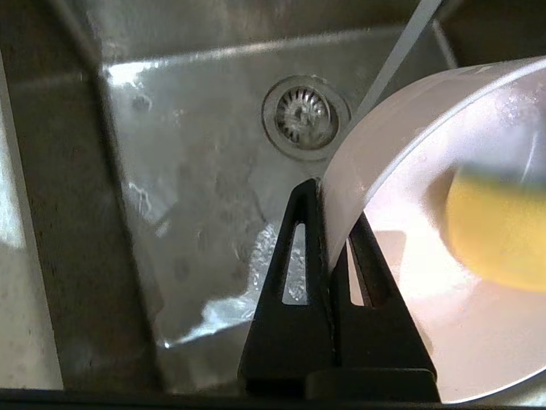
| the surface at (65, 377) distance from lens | 0.19 m. |
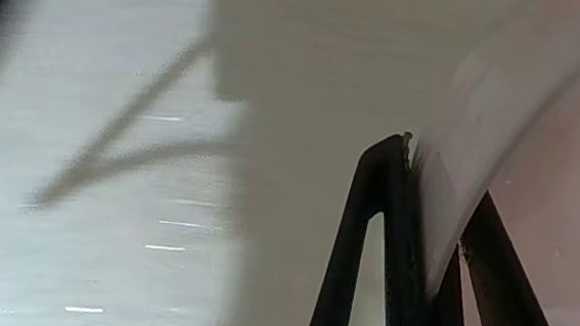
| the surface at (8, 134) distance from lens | 0.34 m. |
